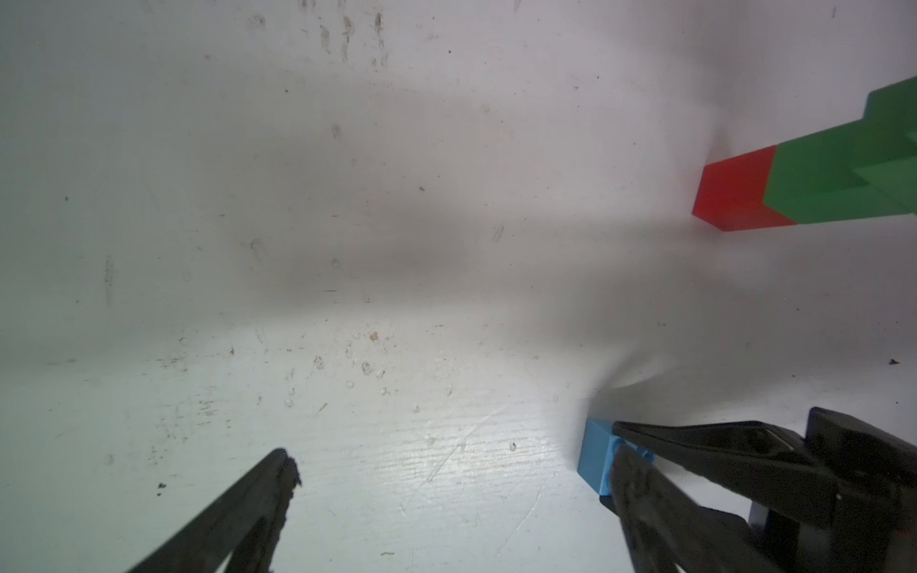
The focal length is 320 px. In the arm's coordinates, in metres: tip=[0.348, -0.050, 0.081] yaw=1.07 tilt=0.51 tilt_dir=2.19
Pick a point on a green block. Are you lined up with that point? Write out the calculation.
Green block: at (813, 192)
Going straight down, the gripper lands at: (420, 385)
Gap right in the picture ≈ 0.177 m
Gap up in the picture ≈ 0.089 m
Picture right, in the arm's axes = (cos(yaw), sin(yaw)) = (cos(1.07), sin(1.07)) = (0.480, 0.877)
Picture up, in the arm's axes = (-sin(yaw), cos(yaw)) = (-0.877, 0.480)
Move = gap right × picture right + gap up × picture up = 0.177 × (0.480, 0.877) + 0.089 × (-0.877, 0.480) = (0.007, 0.198) m
Target = tip + move = (0.348, -0.050) + (0.007, 0.198) = (0.355, 0.148) m
Length of the move = √(0.007² + 0.198²) = 0.198 m
Lined up (within 0.02 m)? 0.198 ≥ 0.02, so no
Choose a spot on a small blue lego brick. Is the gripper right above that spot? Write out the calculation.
Small blue lego brick: at (600, 442)
Going straight down, the gripper lands at: (420, 385)
Gap right in the picture ≈ 0.101 m
Gap up in the picture ≈ -0.036 m
Picture right, in the arm's axes = (cos(yaw), sin(yaw)) = (cos(1.07), sin(1.07)) = (0.480, 0.877)
Picture up, in the arm's axes = (-sin(yaw), cos(yaw)) = (-0.877, 0.480)
Move = gap right × picture right + gap up × picture up = 0.101 × (0.480, 0.877) + (-0.036) × (-0.877, 0.480) = (0.080, 0.071) m
Target = tip + move = (0.348, -0.050) + (0.080, 0.071) = (0.428, 0.021) m
Length of the move = √(0.080² + 0.071²) = 0.107 m
Lined up (within 0.02 m)? 0.107 ≥ 0.02, so no
